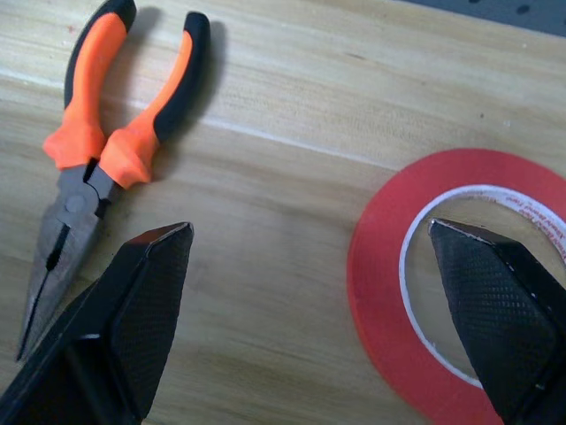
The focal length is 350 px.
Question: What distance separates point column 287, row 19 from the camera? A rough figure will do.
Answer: Approximately 7 inches.

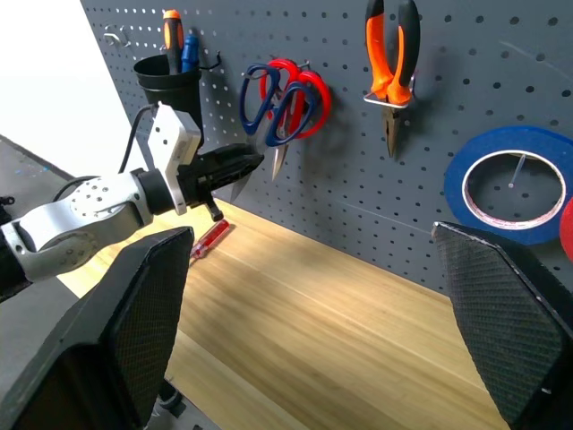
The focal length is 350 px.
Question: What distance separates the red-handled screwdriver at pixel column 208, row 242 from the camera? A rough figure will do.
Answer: Approximately 24 inches.

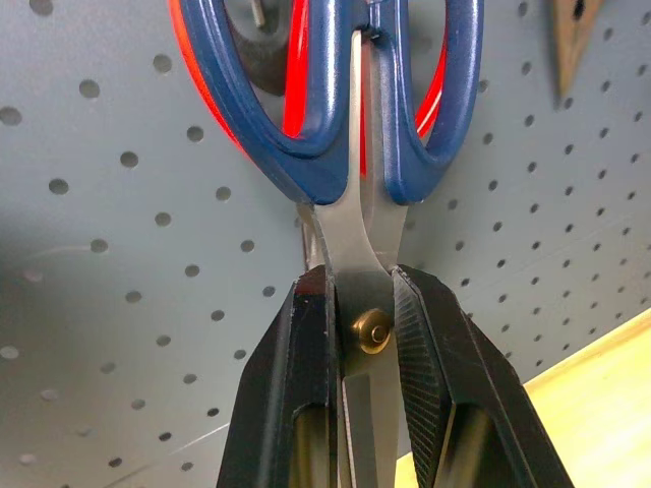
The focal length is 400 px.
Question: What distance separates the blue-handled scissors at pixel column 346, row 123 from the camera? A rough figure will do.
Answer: Approximately 3 inches.

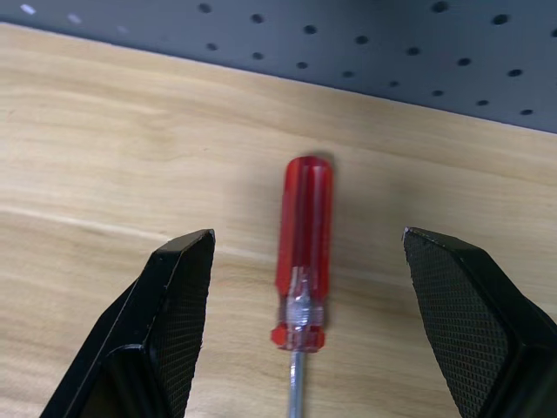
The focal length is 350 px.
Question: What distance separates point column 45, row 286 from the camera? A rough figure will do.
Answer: Approximately 6 inches.

